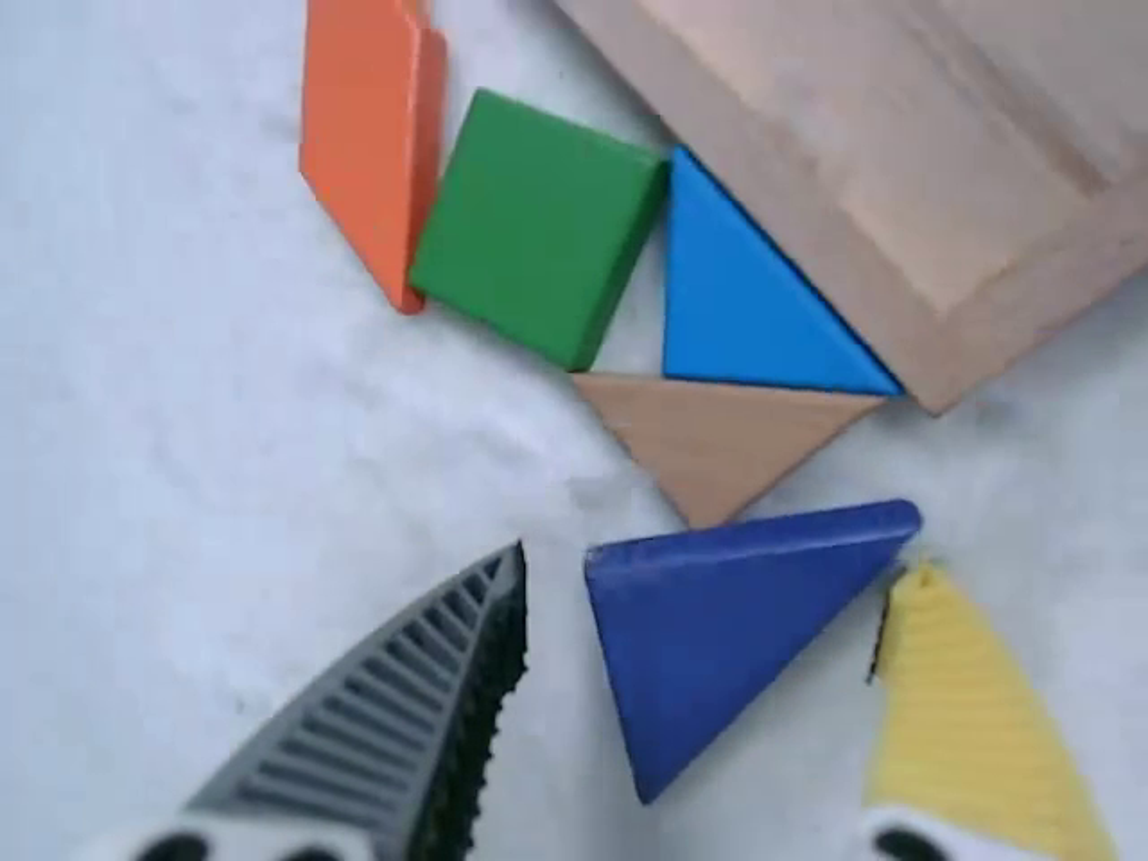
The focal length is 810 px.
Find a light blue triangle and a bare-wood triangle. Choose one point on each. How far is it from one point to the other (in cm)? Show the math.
Light blue triangle: at (754, 296), depth ≈ 11.5 cm
Bare-wood triangle: at (718, 440), depth ≈ 11.9 cm
Gap in the image plane ≈ 2.1 cm
Depth gap = 11.9 - 11.5 = 0.4 cm
Total distance = √(gap in the image plane² + depth gap²) = √(2.1² + 0.4²) = 2.1 cm
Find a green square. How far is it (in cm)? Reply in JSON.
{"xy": [540, 223], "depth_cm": 12.5}
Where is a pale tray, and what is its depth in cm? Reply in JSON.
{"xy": [1005, 252], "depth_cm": 10.8}
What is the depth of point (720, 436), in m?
0.119
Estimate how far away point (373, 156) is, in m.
0.137
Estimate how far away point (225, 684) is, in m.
0.179
